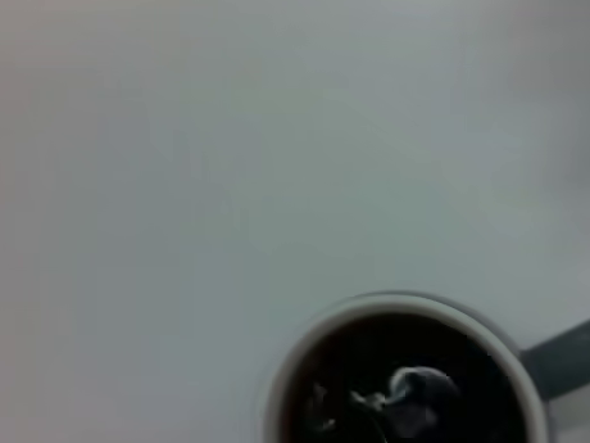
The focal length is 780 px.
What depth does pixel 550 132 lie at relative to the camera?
1.016 ft

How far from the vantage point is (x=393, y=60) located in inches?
12.97

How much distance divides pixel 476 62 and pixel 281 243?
0.351 ft

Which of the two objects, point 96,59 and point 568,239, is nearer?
point 568,239

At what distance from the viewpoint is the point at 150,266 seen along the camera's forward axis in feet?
1.096

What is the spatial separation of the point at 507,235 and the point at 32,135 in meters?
0.215

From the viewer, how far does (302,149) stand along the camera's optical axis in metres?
0.329

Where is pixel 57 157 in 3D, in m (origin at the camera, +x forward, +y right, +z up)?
(0.355, -0.109, 0.030)

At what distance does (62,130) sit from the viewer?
35.7cm

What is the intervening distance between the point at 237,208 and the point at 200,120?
4.5 centimetres

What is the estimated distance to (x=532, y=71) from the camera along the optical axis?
0.316 meters

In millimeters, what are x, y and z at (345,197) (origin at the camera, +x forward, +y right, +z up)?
(321, 21, 10)

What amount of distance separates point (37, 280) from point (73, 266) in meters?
0.018

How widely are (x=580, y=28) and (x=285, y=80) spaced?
118mm

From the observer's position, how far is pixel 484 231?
1.006 feet

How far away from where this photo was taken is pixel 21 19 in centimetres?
37.5

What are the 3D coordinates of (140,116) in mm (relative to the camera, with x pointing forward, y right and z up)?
(350, -70, 47)

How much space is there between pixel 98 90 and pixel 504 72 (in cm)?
17.8

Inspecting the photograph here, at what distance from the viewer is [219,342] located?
0.320m
